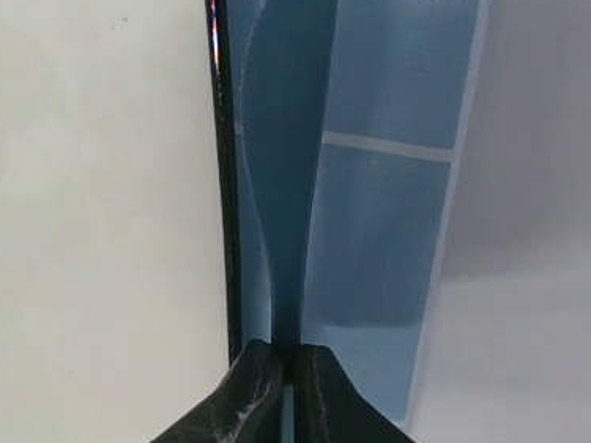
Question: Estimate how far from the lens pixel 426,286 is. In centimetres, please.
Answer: I'd say 15.8 centimetres.

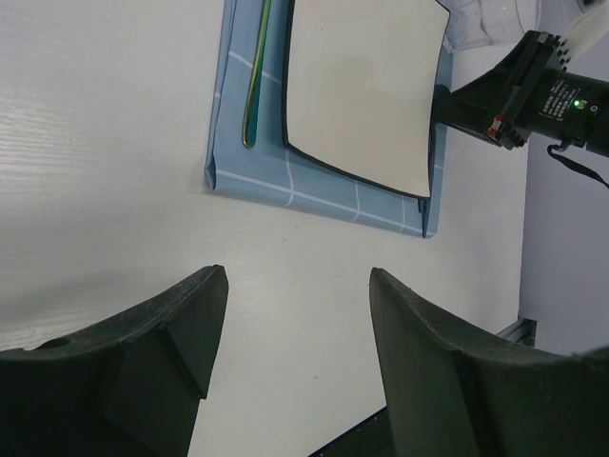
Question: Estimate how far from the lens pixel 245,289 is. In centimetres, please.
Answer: I'd say 26.9 centimetres.

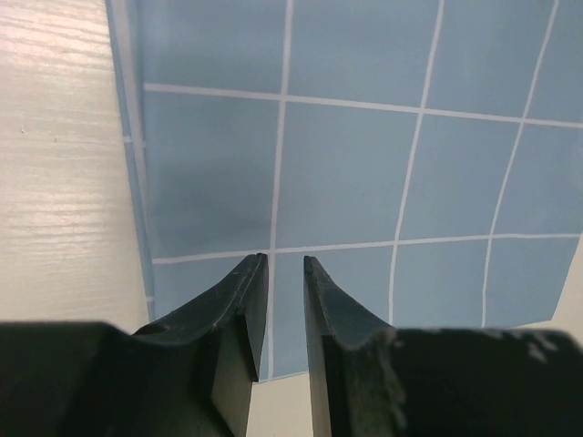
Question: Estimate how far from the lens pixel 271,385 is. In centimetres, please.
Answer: I'd say 23.9 centimetres.

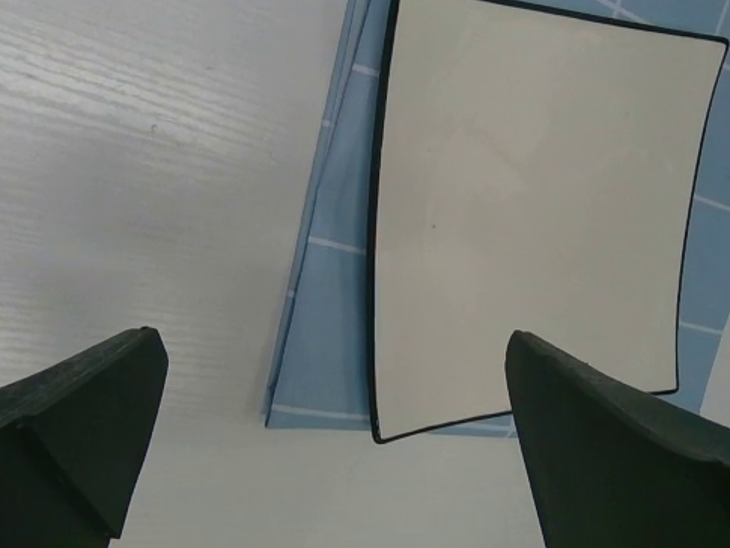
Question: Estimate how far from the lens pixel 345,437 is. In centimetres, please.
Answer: I'd say 31.1 centimetres.

